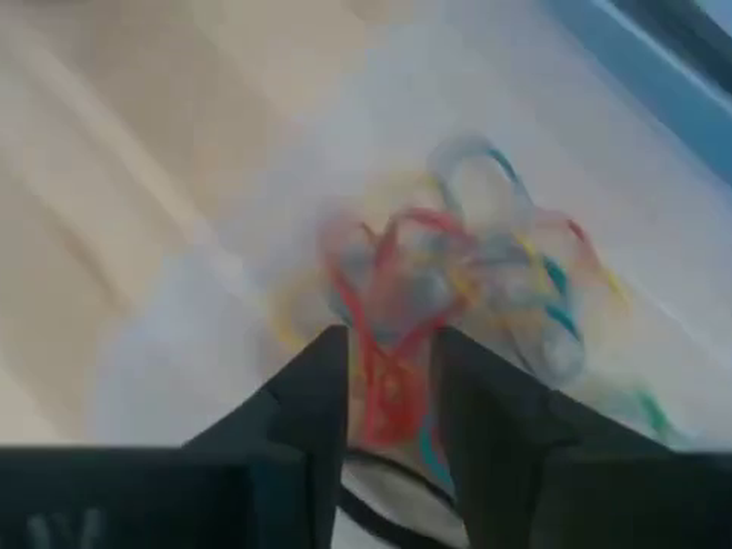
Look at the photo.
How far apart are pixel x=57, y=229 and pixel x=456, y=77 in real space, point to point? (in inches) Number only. 6.4
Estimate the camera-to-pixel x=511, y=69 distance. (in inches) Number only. 7.1
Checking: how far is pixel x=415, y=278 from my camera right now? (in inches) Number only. 7.0
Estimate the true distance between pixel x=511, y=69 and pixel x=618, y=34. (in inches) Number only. 1.5
